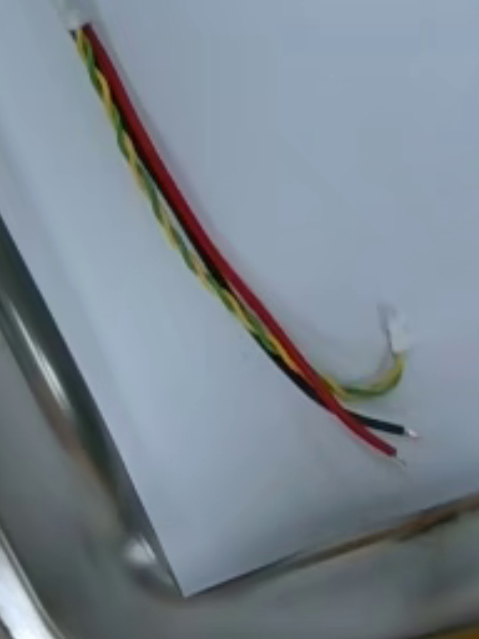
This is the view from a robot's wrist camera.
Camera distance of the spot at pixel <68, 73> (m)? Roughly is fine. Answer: Around 0.18m.
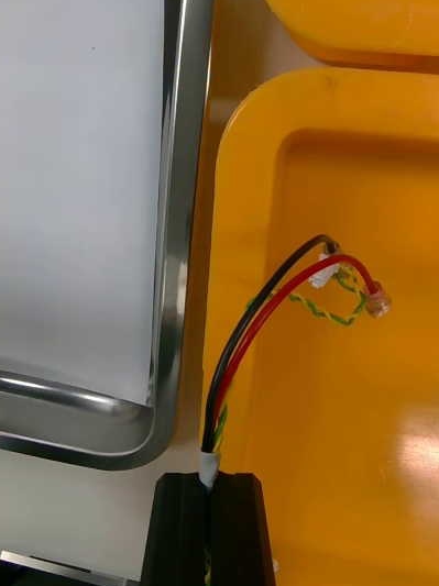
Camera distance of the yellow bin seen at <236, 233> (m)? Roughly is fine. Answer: Around 0.13m.
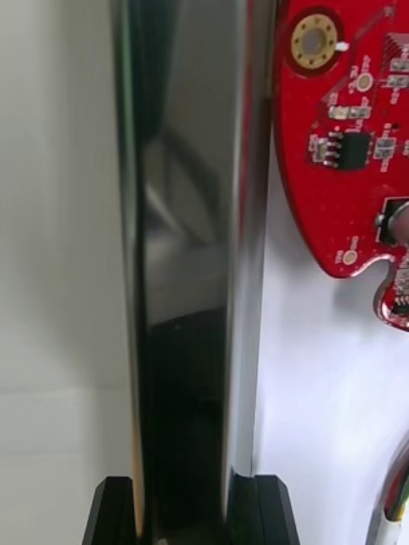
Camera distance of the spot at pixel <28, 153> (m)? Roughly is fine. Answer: Around 0.09m.
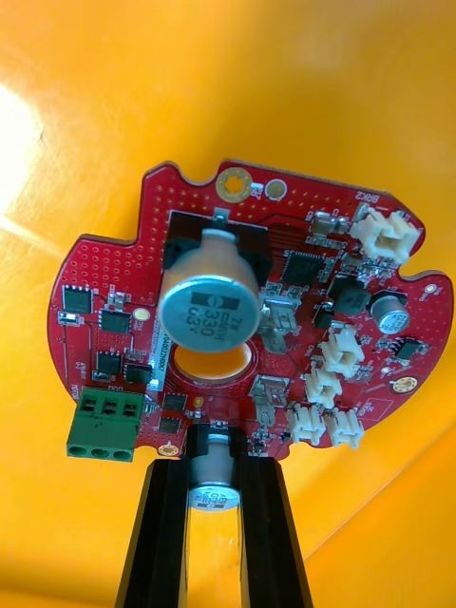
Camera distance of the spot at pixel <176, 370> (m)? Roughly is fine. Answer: Around 0.10m.
